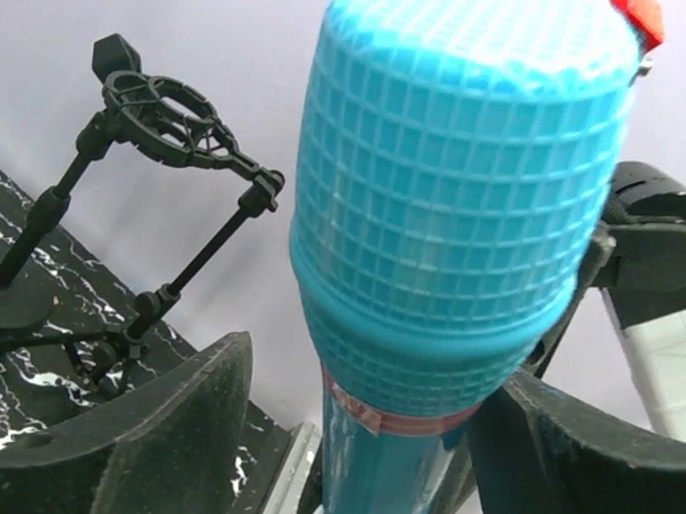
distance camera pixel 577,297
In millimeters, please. 171 millimeters, roughly.
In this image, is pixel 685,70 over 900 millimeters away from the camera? Nope
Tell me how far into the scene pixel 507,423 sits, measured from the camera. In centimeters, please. Roughly 10.1 centimeters from the viewpoint.
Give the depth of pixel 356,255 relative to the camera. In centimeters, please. Depth: 6.5 centimeters.
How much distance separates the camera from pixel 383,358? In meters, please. About 0.073 meters.
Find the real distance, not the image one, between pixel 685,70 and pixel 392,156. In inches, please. Around 22.0 inches, point to point.
